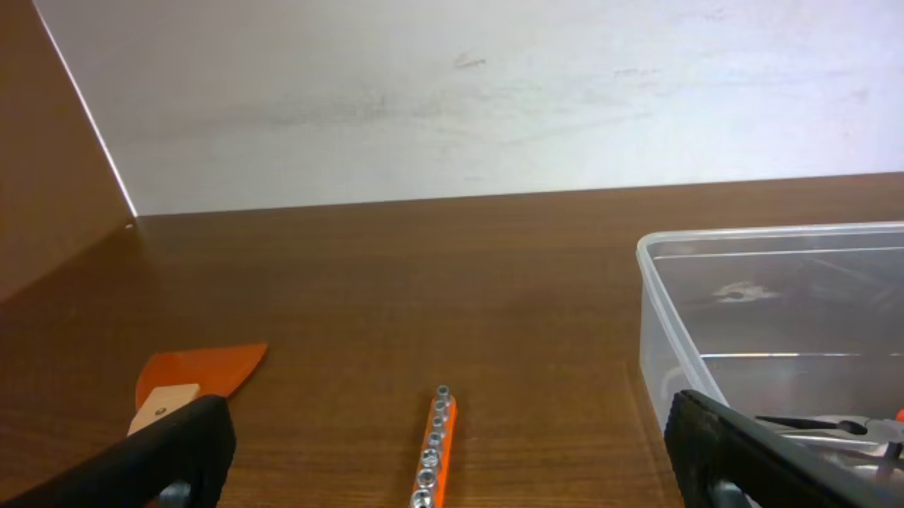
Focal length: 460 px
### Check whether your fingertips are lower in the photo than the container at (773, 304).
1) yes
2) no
1

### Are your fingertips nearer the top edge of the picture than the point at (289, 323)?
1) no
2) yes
1

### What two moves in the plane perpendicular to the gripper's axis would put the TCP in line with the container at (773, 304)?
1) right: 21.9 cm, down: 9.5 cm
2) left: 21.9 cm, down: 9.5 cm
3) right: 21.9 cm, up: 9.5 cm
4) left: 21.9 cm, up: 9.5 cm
1

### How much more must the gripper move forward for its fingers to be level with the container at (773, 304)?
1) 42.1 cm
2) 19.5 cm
2

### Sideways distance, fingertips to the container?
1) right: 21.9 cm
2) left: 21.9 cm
1

